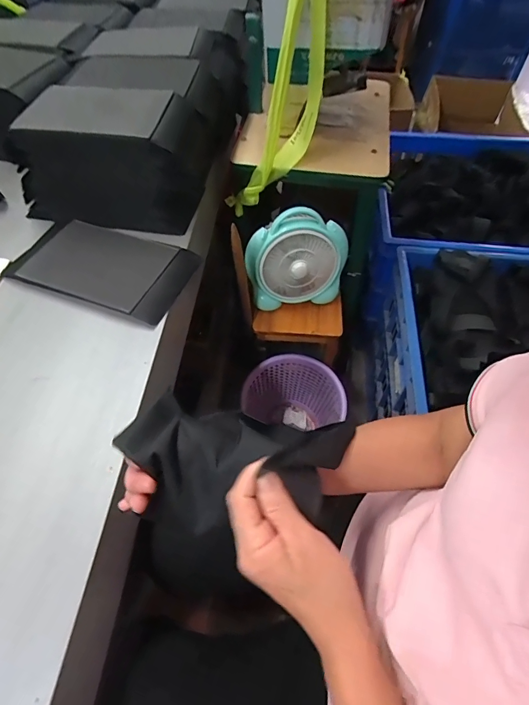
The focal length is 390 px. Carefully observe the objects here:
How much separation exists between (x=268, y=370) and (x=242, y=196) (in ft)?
1.48

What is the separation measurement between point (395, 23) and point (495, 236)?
1780 millimetres

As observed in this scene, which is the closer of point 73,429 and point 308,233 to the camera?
point 73,429

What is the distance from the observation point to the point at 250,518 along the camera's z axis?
0.29m

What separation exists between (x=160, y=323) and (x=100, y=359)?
10.1 cm

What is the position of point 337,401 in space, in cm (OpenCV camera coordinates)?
(19.8, 13.3, 106.5)

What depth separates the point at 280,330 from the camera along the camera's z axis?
3.176ft

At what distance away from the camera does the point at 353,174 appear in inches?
32.00

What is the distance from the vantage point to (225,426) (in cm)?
36.8

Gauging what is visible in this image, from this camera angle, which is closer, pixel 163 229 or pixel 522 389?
pixel 522 389

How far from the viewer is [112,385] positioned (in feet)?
1.74

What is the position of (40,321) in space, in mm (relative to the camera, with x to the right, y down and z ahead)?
(-335, -46, 584)

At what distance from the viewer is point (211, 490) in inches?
13.07

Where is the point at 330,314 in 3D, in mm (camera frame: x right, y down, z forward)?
(170, -98, 1001)

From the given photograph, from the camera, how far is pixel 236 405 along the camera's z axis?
1114 millimetres

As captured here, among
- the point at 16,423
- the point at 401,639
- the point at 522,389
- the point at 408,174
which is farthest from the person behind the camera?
the point at 408,174

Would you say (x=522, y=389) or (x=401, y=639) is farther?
(x=401, y=639)

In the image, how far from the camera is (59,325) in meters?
0.58

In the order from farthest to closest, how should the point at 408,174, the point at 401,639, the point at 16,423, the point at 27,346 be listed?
the point at 408,174
the point at 27,346
the point at 16,423
the point at 401,639

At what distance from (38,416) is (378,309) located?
1.02 metres

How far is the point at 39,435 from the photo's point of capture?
1.621ft

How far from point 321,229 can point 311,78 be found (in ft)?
0.95

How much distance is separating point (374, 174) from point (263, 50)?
34.2cm
